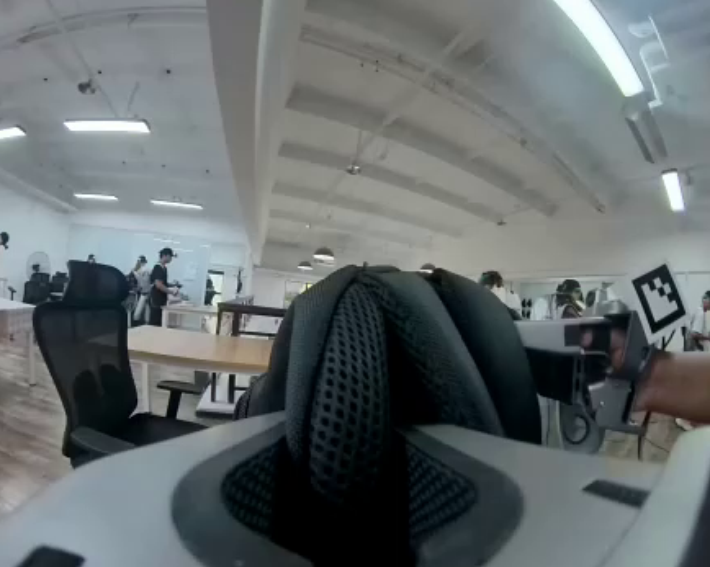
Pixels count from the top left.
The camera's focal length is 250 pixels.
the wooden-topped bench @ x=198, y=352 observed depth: 1.29 meters
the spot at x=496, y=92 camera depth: 2.11 meters
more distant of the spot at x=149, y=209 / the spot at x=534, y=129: the spot at x=149, y=209
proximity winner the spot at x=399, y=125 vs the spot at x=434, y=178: the spot at x=399, y=125
